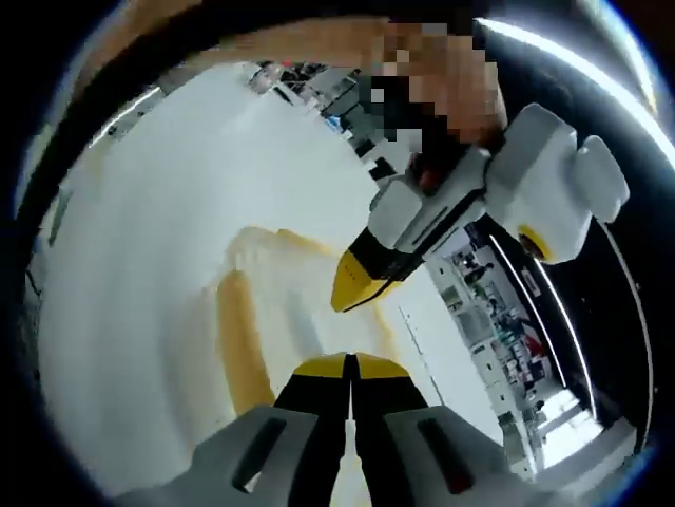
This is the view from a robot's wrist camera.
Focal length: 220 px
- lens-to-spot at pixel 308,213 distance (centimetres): 23.2
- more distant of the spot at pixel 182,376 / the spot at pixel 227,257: spot at pixel 227,257
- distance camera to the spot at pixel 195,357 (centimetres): 12.5
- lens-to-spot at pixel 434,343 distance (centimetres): 39.9
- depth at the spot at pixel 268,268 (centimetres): 18.8
